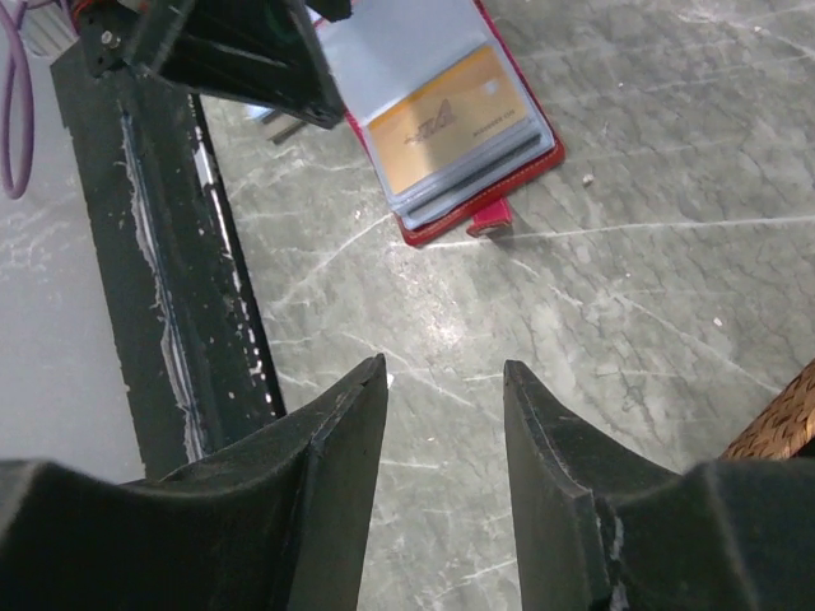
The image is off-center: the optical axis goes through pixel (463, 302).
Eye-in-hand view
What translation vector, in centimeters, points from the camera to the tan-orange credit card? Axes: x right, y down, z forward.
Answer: [0.2, -10.8, 30.5]
